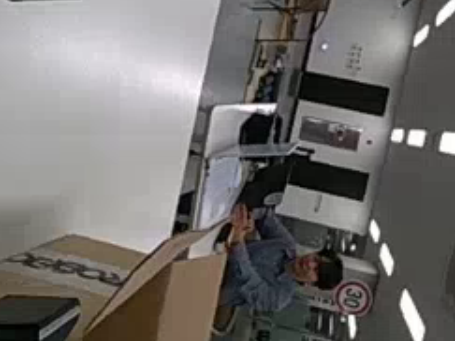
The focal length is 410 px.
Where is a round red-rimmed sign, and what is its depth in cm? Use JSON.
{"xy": [352, 293], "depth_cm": 488.6}
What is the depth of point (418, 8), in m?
10.13
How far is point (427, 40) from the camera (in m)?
8.61
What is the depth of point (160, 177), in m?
0.58
